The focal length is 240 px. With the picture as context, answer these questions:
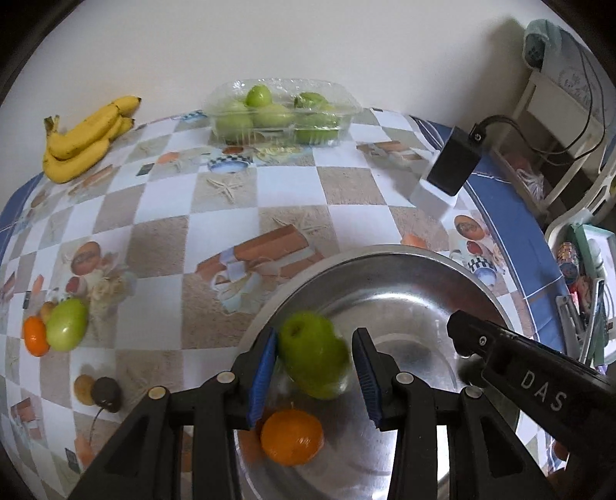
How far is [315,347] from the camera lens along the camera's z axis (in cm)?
10.0

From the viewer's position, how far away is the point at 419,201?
0.783ft

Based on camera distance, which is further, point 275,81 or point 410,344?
point 275,81

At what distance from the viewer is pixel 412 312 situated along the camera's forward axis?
181 millimetres

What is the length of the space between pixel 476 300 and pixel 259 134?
0.291 m

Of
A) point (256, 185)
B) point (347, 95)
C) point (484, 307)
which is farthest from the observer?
point (347, 95)

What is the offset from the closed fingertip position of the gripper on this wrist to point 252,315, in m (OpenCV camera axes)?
(-0.043, -0.002, 0.036)

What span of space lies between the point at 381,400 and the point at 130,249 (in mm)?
232

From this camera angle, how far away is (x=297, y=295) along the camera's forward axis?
5.76 inches

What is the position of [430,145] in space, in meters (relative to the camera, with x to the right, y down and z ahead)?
(0.203, -0.217, 0.328)

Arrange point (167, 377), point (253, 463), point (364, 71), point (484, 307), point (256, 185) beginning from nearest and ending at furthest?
point (253, 463), point (167, 377), point (484, 307), point (256, 185), point (364, 71)

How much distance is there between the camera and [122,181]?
211 mm

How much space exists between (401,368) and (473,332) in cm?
6.9

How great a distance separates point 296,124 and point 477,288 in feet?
0.822

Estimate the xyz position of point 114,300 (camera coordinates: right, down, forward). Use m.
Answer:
(-0.173, 0.025, 0.152)

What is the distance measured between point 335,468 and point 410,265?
0.162 m

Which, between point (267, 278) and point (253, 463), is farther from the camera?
point (267, 278)

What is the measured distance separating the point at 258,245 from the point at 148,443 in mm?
167

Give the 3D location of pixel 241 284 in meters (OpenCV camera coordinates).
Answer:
(-0.054, 0.010, 0.176)

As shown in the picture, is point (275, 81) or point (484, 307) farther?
point (275, 81)

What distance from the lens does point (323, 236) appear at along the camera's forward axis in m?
0.206

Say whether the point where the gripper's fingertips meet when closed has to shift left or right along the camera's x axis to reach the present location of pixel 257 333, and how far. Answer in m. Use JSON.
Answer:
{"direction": "left", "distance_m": 0.031}

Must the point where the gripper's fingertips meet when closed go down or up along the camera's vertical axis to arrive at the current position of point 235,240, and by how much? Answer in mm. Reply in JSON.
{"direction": "up", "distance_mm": 61}

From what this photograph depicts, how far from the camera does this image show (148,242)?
0.592ft

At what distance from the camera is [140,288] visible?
16.1 centimetres

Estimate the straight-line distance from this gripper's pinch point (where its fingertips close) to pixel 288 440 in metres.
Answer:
0.065

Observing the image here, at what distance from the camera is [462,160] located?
7.05 inches
